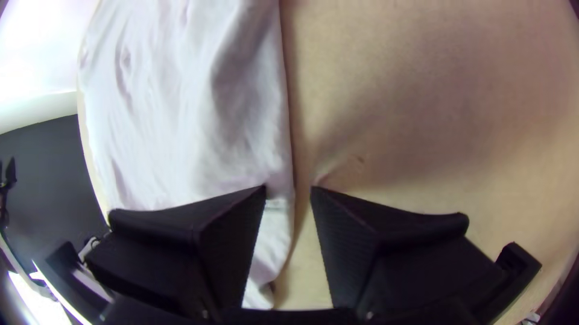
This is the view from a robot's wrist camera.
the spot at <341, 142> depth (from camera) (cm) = 10.3
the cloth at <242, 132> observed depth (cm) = 11.6
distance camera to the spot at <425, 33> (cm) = 7.4
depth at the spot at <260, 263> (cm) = 14.4
